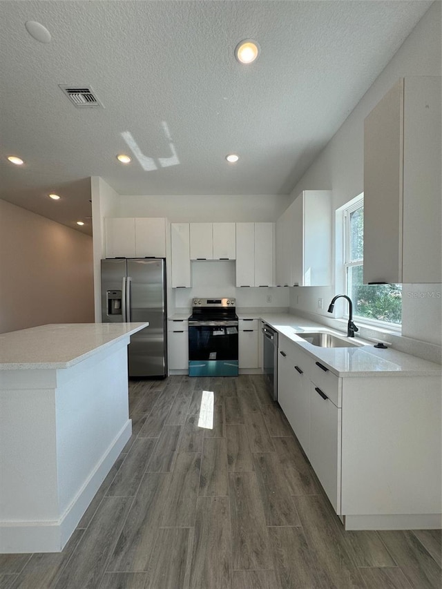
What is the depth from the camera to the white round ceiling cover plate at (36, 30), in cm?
146.8
